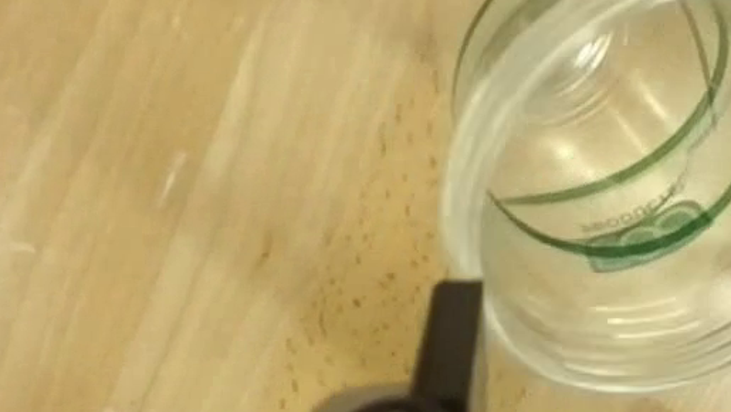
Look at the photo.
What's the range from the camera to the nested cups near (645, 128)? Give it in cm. The depth is 31.0 centimeters.
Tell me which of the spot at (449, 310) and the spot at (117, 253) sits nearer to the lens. The closer one is the spot at (449, 310).
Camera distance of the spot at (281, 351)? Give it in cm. I'd say 33.1 centimeters.
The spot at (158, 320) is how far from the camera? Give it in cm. It's roughly 32.4 centimeters from the lens.
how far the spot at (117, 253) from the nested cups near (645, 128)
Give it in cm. Close to 15.8 centimeters.
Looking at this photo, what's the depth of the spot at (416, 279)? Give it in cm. Its depth is about 32.7 centimeters.
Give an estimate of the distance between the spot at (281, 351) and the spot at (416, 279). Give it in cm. roughly 4.7 centimeters
